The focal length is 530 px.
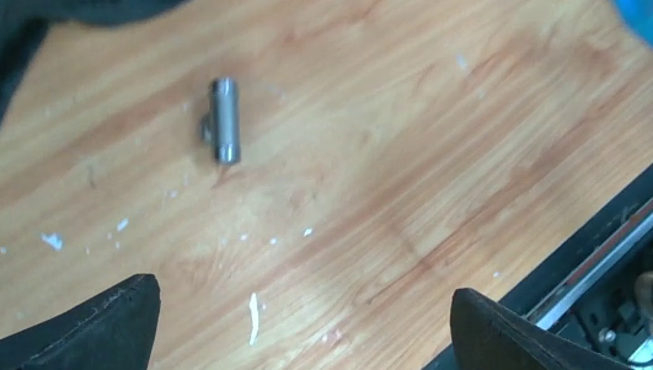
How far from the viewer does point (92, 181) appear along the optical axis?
331 millimetres

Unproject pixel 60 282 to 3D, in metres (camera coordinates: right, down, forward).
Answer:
(-0.164, 0.060, 0.317)

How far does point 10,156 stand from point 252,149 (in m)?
0.151

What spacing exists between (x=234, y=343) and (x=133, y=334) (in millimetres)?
237

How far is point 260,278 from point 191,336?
6.0 centimetres

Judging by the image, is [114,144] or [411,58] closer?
[114,144]

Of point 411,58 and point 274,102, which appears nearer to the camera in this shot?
point 274,102

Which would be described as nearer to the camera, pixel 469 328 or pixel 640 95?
pixel 469 328

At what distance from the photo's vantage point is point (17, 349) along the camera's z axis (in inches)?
3.40

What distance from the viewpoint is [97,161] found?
334 millimetres

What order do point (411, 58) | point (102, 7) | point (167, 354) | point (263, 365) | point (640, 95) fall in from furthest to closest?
point (640, 95), point (411, 58), point (263, 365), point (167, 354), point (102, 7)

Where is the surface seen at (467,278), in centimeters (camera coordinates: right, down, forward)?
(11.2, 7.4, 42.1)

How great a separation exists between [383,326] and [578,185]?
22.3 cm

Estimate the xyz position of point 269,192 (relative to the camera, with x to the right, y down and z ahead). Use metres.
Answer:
(-0.040, 0.006, 0.372)

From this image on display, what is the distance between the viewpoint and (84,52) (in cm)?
33.9

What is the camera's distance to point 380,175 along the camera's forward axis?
0.404 meters

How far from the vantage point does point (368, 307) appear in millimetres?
388

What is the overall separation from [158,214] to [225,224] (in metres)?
0.045

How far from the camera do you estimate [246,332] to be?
0.354 metres

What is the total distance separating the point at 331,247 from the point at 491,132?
0.560ft

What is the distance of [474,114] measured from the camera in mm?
442

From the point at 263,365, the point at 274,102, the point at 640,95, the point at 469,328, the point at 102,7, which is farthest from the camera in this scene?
the point at 640,95

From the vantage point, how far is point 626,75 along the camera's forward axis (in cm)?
50.9
